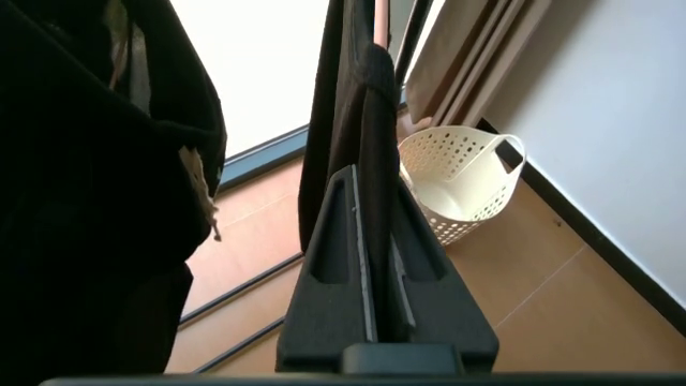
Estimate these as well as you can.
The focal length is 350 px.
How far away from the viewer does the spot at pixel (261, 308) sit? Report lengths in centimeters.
I'd say 119.4 cm.
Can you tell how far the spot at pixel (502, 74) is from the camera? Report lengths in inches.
Roughly 50.5 in from the viewpoint.
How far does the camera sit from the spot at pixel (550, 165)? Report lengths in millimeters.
Depth: 1453 mm.
